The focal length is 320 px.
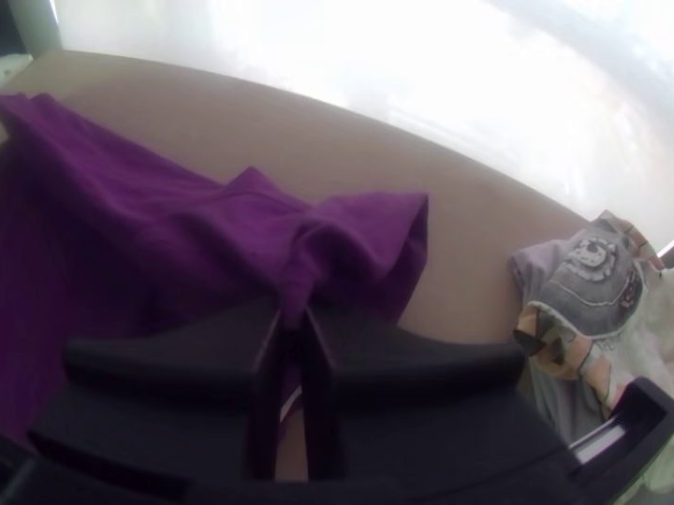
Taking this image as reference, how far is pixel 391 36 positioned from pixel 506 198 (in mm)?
315

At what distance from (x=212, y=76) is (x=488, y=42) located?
0.406 meters

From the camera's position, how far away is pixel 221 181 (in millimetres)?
274

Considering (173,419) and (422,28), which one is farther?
(422,28)

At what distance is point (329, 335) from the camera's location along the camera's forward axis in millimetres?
64

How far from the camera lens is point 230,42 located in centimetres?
52.0

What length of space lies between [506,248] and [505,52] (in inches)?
12.41

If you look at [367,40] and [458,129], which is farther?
[458,129]

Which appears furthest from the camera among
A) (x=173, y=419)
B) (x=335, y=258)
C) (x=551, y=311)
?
(x=551, y=311)

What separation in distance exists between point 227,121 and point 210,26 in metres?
0.389

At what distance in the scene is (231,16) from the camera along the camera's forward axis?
467 mm

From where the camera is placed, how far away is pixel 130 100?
31.7 cm

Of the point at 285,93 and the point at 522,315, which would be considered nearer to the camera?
the point at 522,315

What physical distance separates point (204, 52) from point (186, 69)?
284 mm

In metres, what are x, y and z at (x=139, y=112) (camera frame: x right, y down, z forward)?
(-0.237, -0.166, 0.308)

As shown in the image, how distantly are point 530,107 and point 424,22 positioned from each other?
8.60 inches

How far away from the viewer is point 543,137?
1.472 ft

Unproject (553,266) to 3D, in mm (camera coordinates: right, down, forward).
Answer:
(188, 18, 232)

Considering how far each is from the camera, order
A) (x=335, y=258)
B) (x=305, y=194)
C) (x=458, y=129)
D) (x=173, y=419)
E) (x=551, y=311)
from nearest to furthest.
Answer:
1. (x=173, y=419)
2. (x=335, y=258)
3. (x=551, y=311)
4. (x=305, y=194)
5. (x=458, y=129)

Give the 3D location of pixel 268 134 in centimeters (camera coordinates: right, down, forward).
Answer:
(-7.0, -12.2, 31.0)

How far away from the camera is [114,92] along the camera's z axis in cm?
32.4

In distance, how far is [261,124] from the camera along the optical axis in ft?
1.037

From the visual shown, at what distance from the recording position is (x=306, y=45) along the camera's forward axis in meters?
0.483
